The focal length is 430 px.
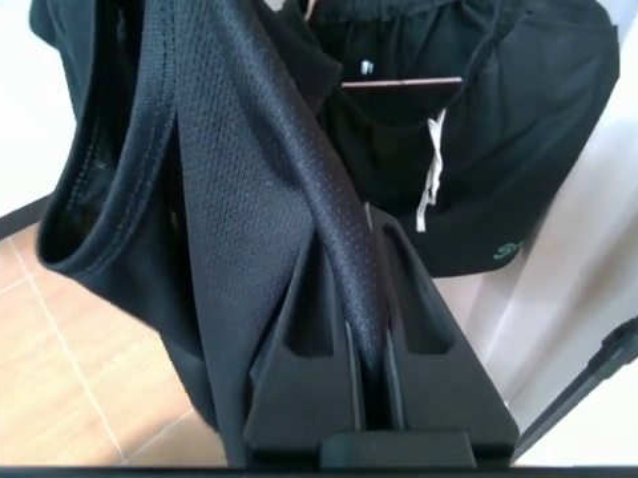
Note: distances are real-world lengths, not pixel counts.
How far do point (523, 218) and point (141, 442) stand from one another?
3.342 feet

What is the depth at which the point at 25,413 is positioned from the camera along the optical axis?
3.613 ft

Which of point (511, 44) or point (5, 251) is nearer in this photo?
point (511, 44)

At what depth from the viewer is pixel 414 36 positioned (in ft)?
1.51

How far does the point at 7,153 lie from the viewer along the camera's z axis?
1375 millimetres

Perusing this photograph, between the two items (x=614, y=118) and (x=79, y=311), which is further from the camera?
(x=79, y=311)

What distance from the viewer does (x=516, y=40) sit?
433mm

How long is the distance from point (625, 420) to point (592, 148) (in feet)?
2.03

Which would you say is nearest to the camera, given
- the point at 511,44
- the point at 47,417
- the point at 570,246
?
the point at 511,44

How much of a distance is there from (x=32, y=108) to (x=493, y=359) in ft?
5.01

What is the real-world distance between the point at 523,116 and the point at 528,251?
28.5 cm

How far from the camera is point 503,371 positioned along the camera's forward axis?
100.5 centimetres

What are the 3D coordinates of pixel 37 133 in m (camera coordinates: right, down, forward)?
(-0.930, -0.350, 1.403)

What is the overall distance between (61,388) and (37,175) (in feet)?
2.50

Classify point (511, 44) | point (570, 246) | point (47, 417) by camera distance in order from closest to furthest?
point (511, 44) → point (570, 246) → point (47, 417)

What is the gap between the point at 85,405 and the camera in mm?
1114

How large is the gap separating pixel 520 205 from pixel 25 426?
1.26m

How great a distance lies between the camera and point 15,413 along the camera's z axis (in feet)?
3.61

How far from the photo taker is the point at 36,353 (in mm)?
1206

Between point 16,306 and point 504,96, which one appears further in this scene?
point 16,306

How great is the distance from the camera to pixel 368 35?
0.47 m

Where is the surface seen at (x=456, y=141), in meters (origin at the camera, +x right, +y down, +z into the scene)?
(0.161, -0.114, 0.500)

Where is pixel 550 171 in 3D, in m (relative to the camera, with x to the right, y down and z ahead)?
(0.292, -0.084, 0.534)
